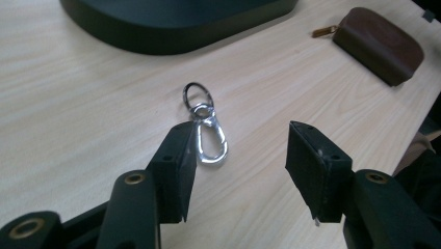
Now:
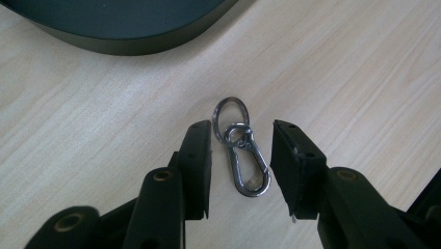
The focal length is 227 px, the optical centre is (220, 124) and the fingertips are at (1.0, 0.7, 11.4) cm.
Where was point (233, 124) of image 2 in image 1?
[200, 106]
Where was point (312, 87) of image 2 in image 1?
[264, 100]
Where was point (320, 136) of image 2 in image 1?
[273, 135]
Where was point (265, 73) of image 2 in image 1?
[229, 83]
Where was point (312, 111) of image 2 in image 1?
[265, 116]
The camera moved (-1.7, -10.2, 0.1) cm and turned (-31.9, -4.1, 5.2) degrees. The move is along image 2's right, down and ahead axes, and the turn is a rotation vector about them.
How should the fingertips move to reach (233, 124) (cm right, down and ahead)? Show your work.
Match in image 1: (200, 106)
Lens distortion: small
Corrected for the turn = (200, 106) rotated by (31.9, 4.1, -5.2) degrees = (205, -41)
Shift in y = -41 - 124 = -165 px
Pixels from centre = -41 - 124 = -165 px
Depth = (focal length × move down - pixels from centre × move ahead) / shift = (227 × (-10.2) - (-165) × 0.1) / (-165) = (-2315.4 - (-16.5)) / (-165) = -2298.9 / (-165) = 13.9 cm
Right of the camera = (x - centre x) × depth / focal length = (233 - 220) × 13.9 / 227 = 0.8 cm
Down from the camera = (y - centre y) × depth / focal length = (124 - 124) × 13.9 / 227 = 0.0 cm
Offset = (right, down, depth) - fingertips = (0.8, 0.0, 13.9) - (1.0, 0.7, 11.4) = (-0.2, -0.7, 2.5) cm
Between the fingers? no
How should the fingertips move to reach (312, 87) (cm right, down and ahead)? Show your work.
Match in image 1: (264, 100)
Lens distortion: small
Corrected for the turn = (264, 100) rotated by (31.9, 4.1, -5.2) degrees = (286, -62)
Shift in y = -62 - 87 = -149 px
Pixels from centre = -62 - 124 = -186 px
Depth = (focal length × move down - pixels from centre × move ahead) / shift = (227 × (-10.2) - (-186) × 0.1) / (-149) = (-2315.4 - (-18.6)) / (-149) = -2296.8 / (-149) = 15.4 cm
Right of the camera = (x - centre x) × depth / focal length = (312 - 220) × 15.4 / 227 = 6.2 cm
Down from the camera = (y - centre y) × depth / focal length = (87 - 124) × 15.4 / 227 = -2.5 cm
Offset = (right, down, depth) - fingertips = (6.2, -2.5, 15.4) - (1.0, 0.7, 11.4) = (5.2, -3.2, 4.0) cm
Between the fingers? no
